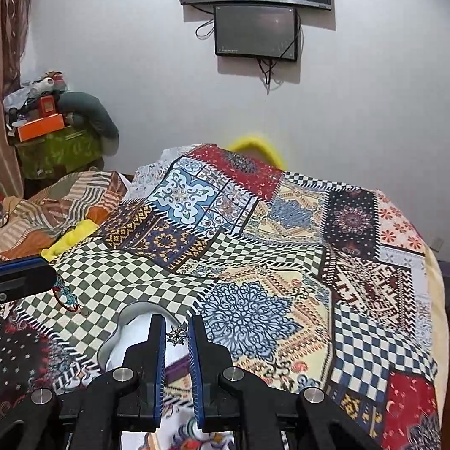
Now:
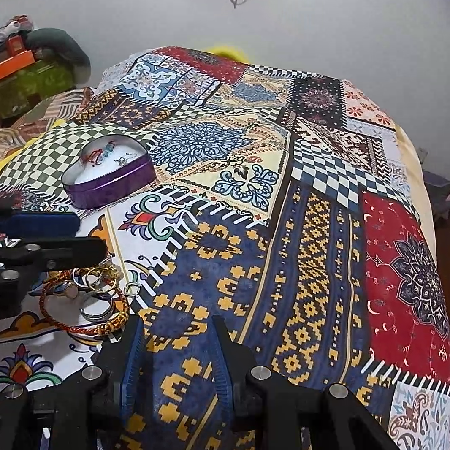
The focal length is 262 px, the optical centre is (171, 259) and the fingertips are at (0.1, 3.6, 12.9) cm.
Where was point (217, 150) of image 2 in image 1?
[262, 337]
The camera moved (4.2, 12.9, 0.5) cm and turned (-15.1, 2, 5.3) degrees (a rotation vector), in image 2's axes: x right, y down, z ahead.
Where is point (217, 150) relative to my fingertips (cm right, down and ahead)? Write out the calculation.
Same point in image 1: (262, 337)
Lens distortion: too large to triangulate
Depth ≈ 28.2 cm
Right of the camera ≈ 5.4 cm
Down from the camera ≈ -12.7 cm
Offset = (right, down, depth) - fingertips = (5.4, -12.7, 28.2) - (0.1, 3.6, 12.9) = (5.3, -16.3, 15.3) cm
Between the fingers? no
